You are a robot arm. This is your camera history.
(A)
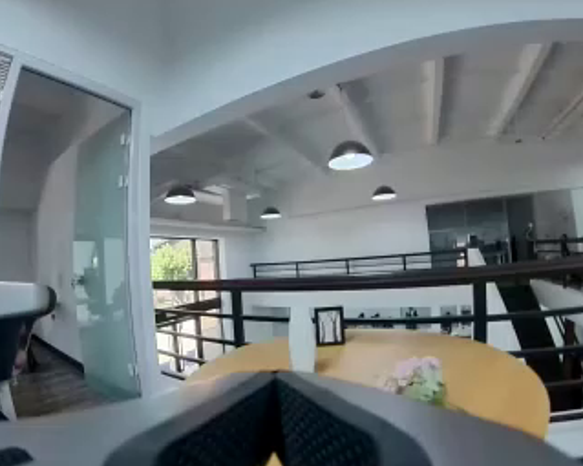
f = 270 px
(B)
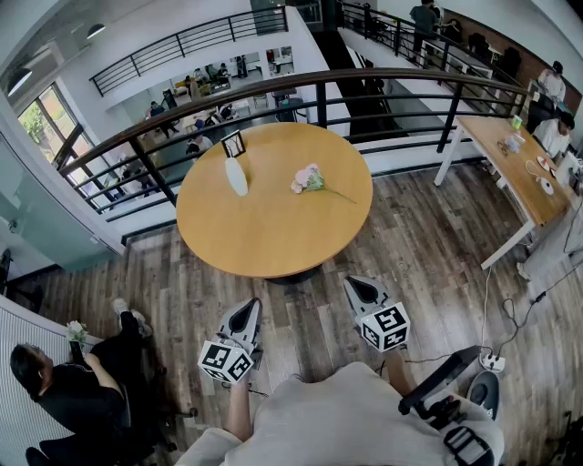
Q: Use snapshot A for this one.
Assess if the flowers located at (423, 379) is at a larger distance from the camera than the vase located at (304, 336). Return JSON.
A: {"value": false}
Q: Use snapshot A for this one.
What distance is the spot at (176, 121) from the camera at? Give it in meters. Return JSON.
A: {"value_m": 1.85}
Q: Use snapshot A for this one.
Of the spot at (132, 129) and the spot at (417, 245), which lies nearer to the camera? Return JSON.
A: {"value": "spot at (132, 129)"}
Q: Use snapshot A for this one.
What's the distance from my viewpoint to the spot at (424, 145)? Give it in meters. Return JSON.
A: {"value_m": 5.88}
